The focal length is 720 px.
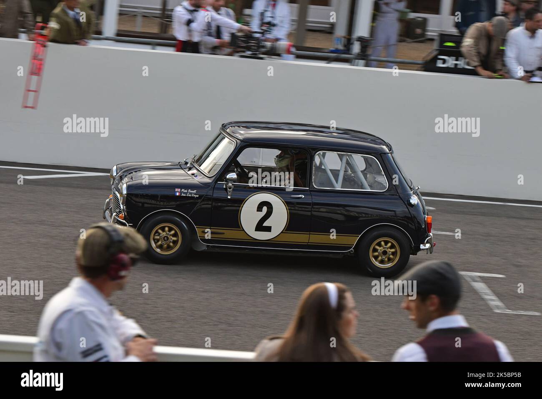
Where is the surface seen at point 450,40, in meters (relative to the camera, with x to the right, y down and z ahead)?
(3.34, -2.95, 13.36)

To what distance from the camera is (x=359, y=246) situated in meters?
8.11

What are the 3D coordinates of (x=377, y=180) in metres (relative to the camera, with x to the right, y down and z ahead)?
(1.21, -0.22, 8.20)

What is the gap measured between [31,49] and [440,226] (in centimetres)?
755

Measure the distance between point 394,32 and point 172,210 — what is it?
8.33 metres

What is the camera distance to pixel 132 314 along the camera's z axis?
20.9ft

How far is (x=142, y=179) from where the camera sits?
7934 mm

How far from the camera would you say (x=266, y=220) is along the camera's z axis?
25.8 feet

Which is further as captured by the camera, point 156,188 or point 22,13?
point 22,13

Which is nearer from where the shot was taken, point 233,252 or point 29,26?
point 233,252

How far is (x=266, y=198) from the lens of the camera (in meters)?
7.85

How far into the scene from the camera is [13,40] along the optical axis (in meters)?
12.6

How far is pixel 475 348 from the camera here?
303cm

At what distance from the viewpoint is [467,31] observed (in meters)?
13.4

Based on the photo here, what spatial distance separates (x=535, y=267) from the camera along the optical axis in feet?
29.7

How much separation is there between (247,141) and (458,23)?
8.02 metres

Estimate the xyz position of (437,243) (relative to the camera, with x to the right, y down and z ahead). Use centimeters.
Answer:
(224, 59, 970)

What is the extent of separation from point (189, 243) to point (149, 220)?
499mm

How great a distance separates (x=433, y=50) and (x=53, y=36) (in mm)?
6822

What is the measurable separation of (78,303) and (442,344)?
59.5 inches
